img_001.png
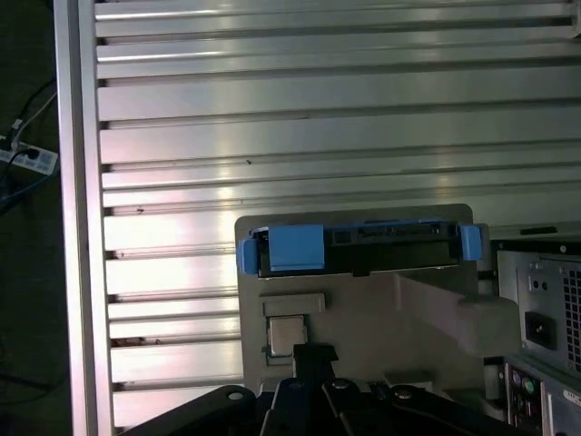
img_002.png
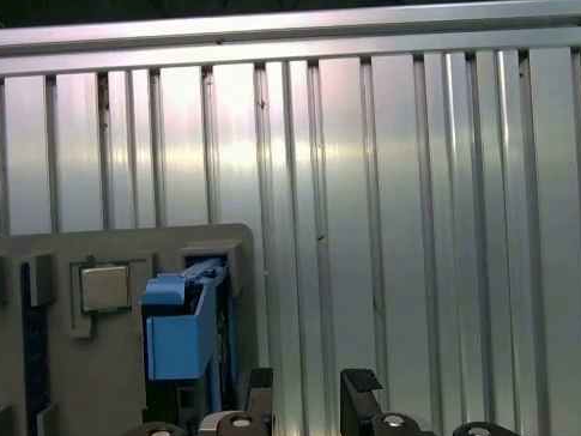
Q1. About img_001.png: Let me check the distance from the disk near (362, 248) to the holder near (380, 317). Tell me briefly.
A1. roughly 17.0 cm

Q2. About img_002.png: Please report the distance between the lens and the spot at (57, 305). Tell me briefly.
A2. The camera is 34.5 cm from the spot at (57, 305).

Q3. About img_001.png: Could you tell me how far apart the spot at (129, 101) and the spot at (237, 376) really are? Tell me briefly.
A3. Somewhere around 27.3 cm.

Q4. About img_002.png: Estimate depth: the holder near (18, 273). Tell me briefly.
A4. Estimated at 34.3 cm.

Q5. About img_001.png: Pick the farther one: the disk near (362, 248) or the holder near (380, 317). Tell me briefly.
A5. My answer is the holder.

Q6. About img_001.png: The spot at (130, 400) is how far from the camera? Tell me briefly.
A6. The spot at (130, 400) sits about 32.4 cm away.

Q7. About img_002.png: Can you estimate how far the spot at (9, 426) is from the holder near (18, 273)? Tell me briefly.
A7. ~11.0 cm

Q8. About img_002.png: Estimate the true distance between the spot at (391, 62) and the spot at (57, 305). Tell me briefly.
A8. Close to 30.8 cm.

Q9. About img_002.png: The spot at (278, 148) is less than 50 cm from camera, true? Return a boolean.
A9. True

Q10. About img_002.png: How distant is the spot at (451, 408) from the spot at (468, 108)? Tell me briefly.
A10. The distance is about 22.6 cm.

